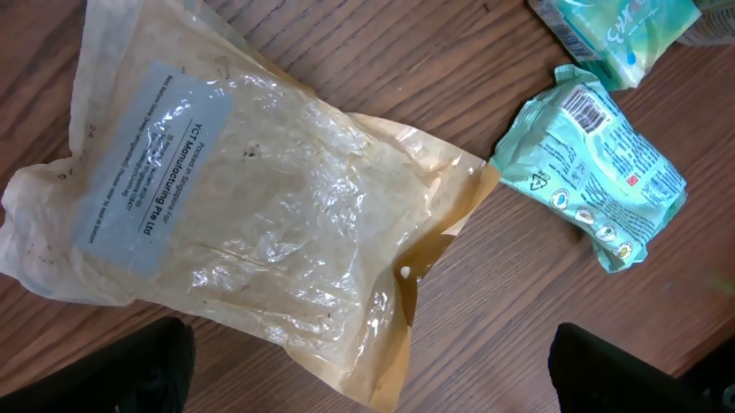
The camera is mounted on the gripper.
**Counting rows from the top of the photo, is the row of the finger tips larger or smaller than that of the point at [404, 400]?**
smaller

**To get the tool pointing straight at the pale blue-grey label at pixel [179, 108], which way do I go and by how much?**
7.1 cm to the left, 4.4 cm up

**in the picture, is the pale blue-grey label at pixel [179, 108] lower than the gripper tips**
no

